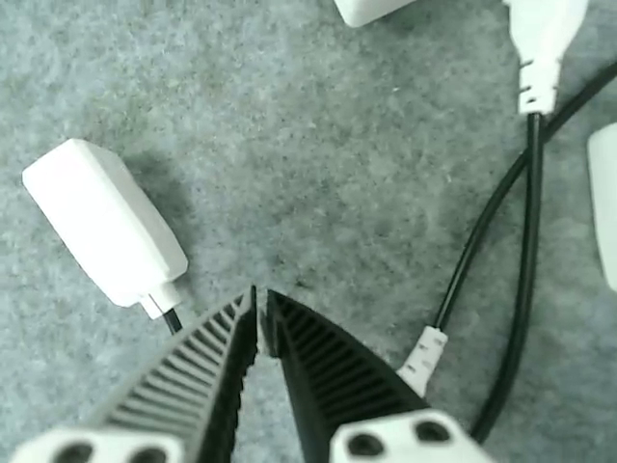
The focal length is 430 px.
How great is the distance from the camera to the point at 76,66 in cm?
15.4

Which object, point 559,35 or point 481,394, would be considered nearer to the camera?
point 559,35

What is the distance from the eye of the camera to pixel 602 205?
0.421ft

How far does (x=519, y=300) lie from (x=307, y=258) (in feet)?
0.222

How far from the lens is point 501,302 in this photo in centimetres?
13.9

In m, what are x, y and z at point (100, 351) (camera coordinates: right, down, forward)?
(-0.073, 0.043, 0.155)

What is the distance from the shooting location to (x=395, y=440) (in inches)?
2.79

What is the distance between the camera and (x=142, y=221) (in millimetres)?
129

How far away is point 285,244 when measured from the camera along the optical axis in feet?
0.482

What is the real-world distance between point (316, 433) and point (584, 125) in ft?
0.404

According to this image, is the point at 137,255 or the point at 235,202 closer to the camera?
the point at 137,255

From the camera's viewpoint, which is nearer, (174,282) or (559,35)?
(559,35)

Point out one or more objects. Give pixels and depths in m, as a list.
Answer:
- outlet socket (103, 225): 0.125 m

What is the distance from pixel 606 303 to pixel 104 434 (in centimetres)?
14.2

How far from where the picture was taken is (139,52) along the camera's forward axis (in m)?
0.151

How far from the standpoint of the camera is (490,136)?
0.139 meters

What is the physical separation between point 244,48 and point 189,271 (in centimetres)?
7.8

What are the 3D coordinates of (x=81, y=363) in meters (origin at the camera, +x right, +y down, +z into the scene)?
(-0.080, 0.047, 0.156)
